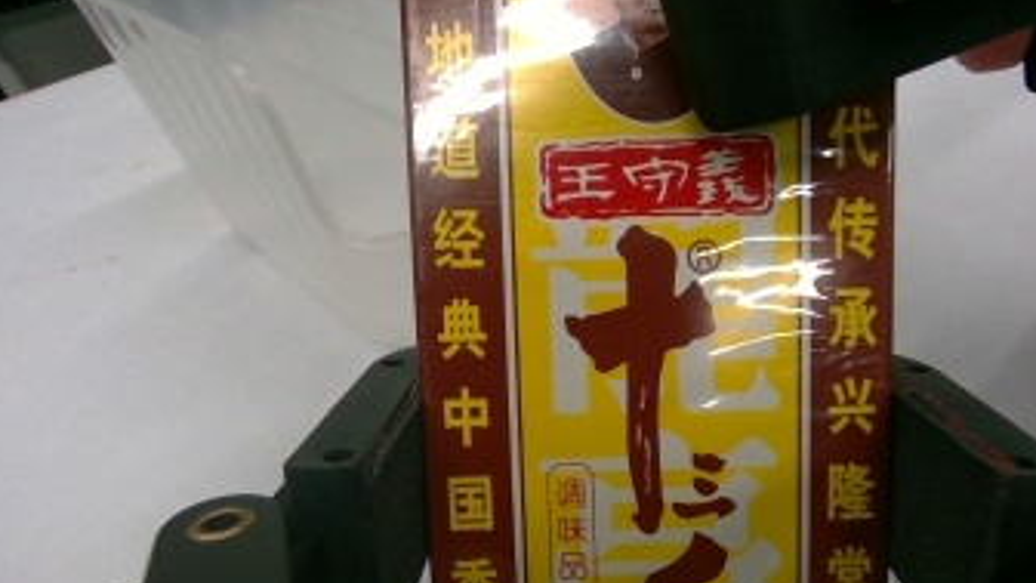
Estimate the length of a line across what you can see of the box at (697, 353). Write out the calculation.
Actual size ≈ 5.3 cm
Edge pixels: (420, 353), (889, 353)
Size in the image = 889 - 420 = 469 px
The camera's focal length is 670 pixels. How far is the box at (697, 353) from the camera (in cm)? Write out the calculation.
Depth = focal length · actual size / size in the image = 670 · 5.3 / 469 = 7.6 cm
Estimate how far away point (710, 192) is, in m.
0.073
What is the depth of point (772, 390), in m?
0.075
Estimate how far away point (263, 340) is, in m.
0.218
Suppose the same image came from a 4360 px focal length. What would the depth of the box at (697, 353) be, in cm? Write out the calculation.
Depth = focal length · actual size / size in the image = 4360 · 5.3 / 469 = 49.3 cm
